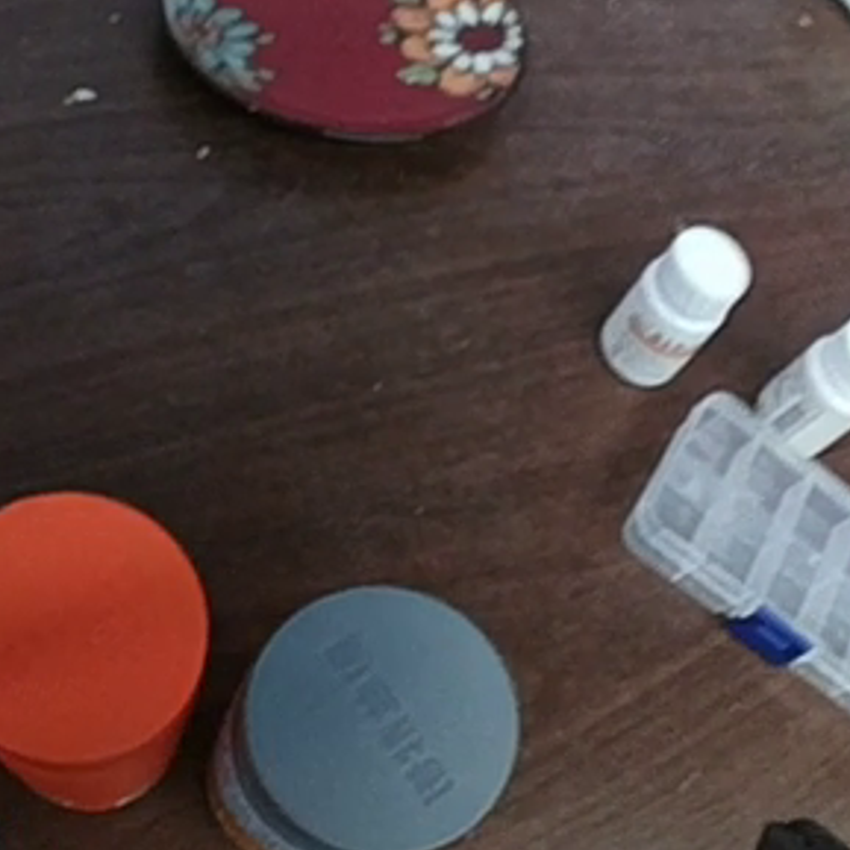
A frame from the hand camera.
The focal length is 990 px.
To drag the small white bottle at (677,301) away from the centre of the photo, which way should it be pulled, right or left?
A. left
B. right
B
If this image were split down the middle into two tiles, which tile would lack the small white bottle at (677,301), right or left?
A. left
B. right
A
